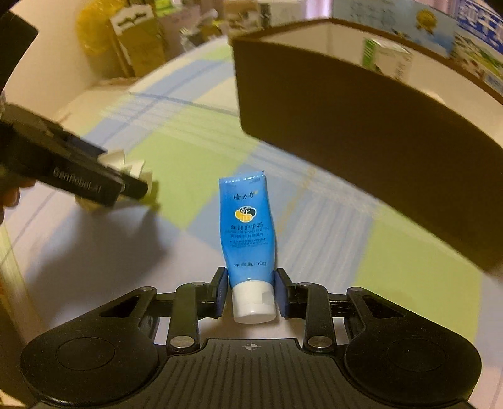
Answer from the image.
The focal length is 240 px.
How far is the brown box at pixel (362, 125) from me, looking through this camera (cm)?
16 centimetres

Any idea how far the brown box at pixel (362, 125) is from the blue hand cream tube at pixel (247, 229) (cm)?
12 centimetres

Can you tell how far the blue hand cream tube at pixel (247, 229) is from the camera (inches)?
6 inches

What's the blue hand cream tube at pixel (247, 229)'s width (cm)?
3 centimetres

